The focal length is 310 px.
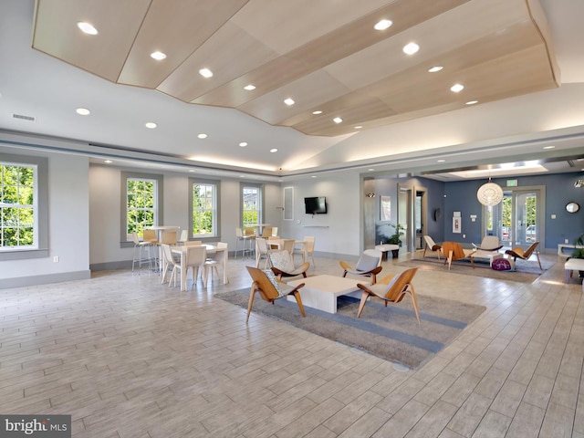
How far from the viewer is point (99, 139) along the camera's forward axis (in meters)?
6.26

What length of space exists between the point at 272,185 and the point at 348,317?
7.77m

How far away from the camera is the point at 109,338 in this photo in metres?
3.47

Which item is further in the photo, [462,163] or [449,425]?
[462,163]

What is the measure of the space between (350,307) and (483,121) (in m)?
4.69

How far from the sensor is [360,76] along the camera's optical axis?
402 cm

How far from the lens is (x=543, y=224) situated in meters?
10.7

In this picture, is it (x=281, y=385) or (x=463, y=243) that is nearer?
(x=281, y=385)

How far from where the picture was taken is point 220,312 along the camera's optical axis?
14.2 feet

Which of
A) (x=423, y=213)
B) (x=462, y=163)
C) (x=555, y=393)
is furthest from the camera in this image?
(x=423, y=213)

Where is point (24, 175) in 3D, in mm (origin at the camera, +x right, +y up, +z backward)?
(-5283, 855, -6062)

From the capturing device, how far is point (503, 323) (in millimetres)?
3854

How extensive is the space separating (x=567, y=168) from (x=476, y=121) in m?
6.06

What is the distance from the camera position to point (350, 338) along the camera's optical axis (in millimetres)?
3377

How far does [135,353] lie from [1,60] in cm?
393

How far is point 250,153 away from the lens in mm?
8398

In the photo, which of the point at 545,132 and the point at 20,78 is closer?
the point at 20,78

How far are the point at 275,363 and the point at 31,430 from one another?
177 cm

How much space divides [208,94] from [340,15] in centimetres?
250

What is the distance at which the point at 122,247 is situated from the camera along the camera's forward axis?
792 centimetres

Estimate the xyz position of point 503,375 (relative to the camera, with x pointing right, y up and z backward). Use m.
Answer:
(1.81, -1.34, -2.63)

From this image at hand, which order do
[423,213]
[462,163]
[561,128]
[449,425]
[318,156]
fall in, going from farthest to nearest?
[423,213] > [318,156] > [462,163] > [561,128] > [449,425]

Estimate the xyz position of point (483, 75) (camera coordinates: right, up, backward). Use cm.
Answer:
(250, 188, -402)
